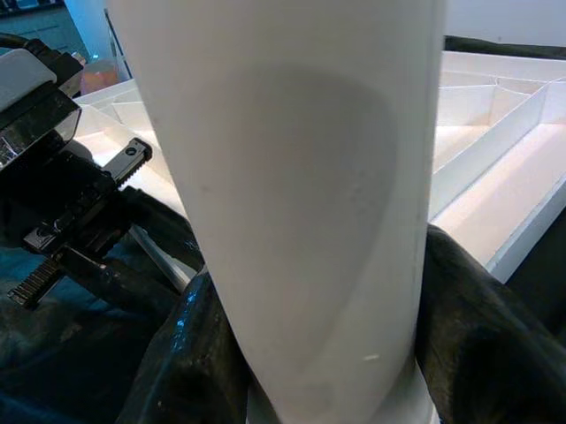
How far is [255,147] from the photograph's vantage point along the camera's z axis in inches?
2.02

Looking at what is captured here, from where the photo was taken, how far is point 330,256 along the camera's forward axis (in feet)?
0.17

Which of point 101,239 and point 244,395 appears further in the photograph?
point 101,239

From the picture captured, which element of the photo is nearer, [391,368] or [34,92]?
[391,368]

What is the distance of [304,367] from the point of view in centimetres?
6.0

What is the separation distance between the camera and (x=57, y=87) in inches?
4.51

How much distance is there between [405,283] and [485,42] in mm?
508

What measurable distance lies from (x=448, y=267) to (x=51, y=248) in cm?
15.0

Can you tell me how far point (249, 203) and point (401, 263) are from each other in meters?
0.03

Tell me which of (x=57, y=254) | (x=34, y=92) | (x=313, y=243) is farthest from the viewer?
(x=57, y=254)

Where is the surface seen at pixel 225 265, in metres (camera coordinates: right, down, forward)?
(-0.009, 0.009, 0.057)

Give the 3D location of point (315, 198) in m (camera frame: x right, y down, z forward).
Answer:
(0.005, -0.001, 0.052)

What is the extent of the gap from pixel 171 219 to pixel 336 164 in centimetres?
13.4

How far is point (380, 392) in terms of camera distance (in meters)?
0.06

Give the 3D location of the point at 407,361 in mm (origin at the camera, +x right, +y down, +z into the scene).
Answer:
(23, 28, 65)

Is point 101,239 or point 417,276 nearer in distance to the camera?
point 417,276

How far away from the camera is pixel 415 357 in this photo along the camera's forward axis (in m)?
0.07

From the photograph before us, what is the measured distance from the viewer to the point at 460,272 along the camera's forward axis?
0.06 m

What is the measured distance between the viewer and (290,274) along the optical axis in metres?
0.05

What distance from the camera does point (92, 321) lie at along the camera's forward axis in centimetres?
16.8

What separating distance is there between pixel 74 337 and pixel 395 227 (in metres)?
0.17

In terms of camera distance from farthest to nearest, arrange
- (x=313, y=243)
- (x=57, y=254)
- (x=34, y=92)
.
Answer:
1. (x=57, y=254)
2. (x=34, y=92)
3. (x=313, y=243)

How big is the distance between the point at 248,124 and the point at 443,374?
50 millimetres
